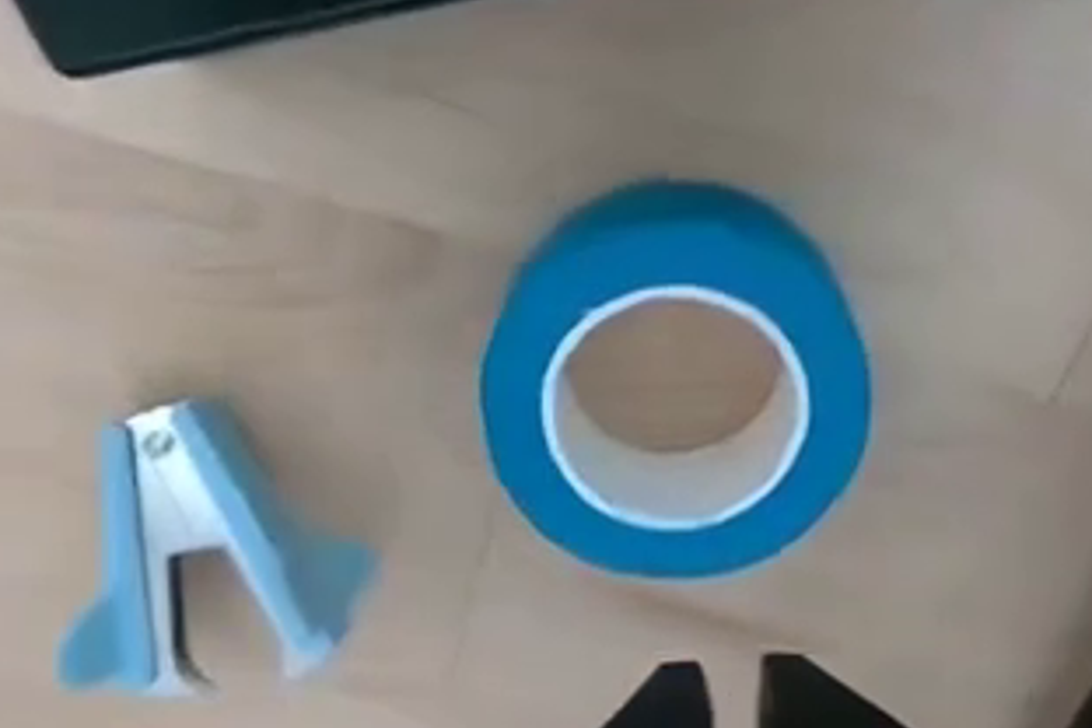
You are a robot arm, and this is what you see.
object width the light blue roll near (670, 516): 6.0 cm
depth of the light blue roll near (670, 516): 19.2 cm
